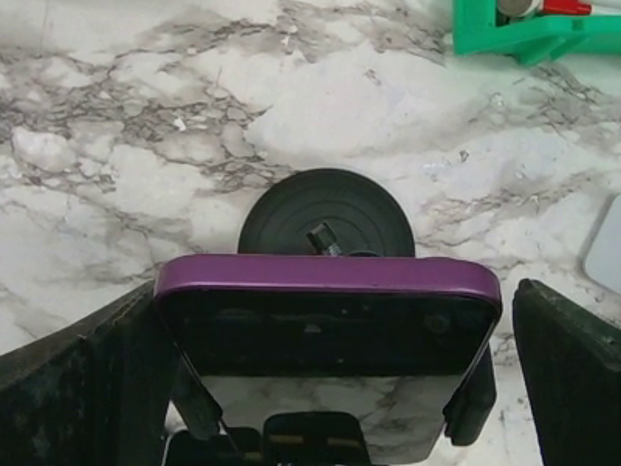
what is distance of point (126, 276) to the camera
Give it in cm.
39.1

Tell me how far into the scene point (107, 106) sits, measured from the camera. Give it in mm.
389

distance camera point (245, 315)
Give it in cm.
12.4

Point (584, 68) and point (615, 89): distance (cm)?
2.7

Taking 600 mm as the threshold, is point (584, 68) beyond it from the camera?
no

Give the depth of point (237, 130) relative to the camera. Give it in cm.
39.3

